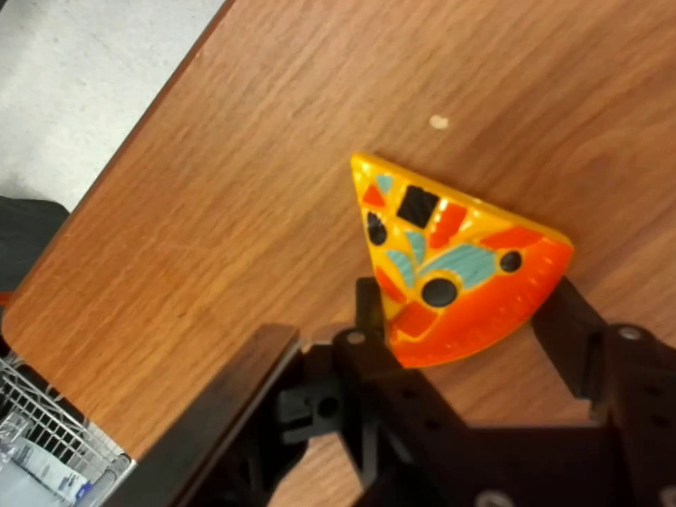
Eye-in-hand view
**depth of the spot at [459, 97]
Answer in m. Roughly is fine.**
0.16 m.

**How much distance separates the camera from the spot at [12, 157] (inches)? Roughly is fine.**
38 in.

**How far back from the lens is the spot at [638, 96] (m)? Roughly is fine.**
0.15 m.

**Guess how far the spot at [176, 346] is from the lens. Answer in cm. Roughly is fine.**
20 cm.

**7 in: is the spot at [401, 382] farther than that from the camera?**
No.

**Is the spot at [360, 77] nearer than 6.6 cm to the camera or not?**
No.

